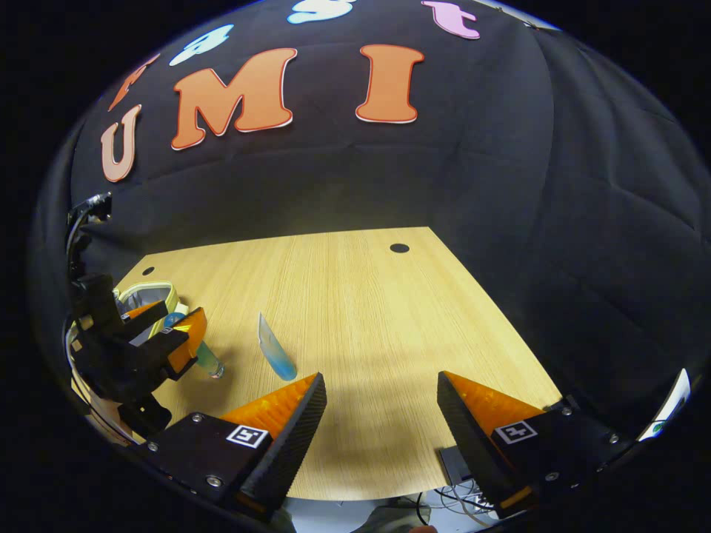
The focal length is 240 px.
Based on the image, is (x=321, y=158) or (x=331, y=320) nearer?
(x=331, y=320)

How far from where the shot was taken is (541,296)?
52.1 cm

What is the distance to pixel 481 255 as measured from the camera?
66.1 cm

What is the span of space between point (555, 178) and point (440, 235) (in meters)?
0.42

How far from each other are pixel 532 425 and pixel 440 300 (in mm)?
370

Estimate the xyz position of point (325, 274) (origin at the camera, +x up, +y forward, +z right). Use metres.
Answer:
(-0.019, 0.511, -0.065)

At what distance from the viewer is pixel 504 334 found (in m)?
0.32

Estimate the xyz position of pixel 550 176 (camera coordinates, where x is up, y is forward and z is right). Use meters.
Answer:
(0.264, 0.402, 0.479)

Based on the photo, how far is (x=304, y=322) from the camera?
1.279 feet

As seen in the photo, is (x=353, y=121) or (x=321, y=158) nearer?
(x=353, y=121)

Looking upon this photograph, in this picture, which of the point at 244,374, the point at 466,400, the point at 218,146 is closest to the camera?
the point at 466,400

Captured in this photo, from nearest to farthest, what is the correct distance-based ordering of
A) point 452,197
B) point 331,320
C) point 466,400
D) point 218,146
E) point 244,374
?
point 466,400 < point 244,374 < point 331,320 < point 218,146 < point 452,197

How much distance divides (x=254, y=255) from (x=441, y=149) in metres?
0.59

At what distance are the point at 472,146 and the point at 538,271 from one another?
0.43 metres

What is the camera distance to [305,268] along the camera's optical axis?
1.749ft

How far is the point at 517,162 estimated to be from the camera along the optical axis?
18.23 inches

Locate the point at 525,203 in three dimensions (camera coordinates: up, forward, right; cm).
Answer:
(19.7, 49.2, 44.5)

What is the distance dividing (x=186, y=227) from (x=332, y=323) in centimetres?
61.4

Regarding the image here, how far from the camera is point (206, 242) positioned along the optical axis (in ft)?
2.18

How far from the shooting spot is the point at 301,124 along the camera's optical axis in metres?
0.47

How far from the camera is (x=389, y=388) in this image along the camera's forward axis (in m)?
0.27

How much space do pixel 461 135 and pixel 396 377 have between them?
646mm
